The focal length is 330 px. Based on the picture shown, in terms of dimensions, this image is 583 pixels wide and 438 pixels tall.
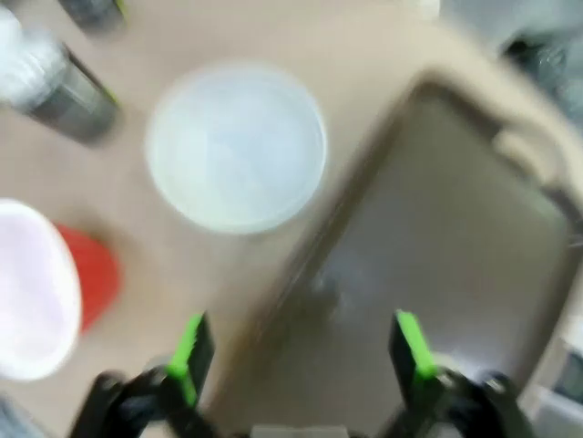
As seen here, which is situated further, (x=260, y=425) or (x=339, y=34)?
(x=339, y=34)

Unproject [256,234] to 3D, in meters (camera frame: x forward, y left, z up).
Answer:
(0.254, 0.028, -0.006)

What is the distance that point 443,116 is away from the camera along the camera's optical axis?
278 mm

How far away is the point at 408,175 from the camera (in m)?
0.27

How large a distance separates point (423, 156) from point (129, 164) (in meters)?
0.25

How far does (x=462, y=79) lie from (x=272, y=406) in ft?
1.18

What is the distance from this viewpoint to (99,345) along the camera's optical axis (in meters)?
0.23

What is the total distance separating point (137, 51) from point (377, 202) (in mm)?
254

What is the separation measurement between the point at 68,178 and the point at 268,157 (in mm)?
175

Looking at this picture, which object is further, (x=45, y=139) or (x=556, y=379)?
(x=556, y=379)

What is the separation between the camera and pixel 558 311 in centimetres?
27.3

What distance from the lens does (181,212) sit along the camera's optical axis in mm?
245

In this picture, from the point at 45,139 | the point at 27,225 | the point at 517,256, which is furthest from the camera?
the point at 517,256

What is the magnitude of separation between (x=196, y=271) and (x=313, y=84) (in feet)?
0.60

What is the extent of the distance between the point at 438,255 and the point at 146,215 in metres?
0.25

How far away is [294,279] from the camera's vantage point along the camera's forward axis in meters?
0.25

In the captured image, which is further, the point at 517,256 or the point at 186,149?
the point at 517,256

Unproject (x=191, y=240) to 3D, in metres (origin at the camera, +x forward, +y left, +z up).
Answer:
(0.248, 0.078, -0.011)

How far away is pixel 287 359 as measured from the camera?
25.1 cm

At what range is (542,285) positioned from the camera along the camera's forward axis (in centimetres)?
28.7

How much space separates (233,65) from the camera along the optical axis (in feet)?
0.85

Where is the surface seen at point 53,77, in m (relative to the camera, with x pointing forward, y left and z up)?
(0.133, 0.131, 0.081)

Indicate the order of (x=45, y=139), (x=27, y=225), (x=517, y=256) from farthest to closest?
(x=517, y=256) → (x=45, y=139) → (x=27, y=225)
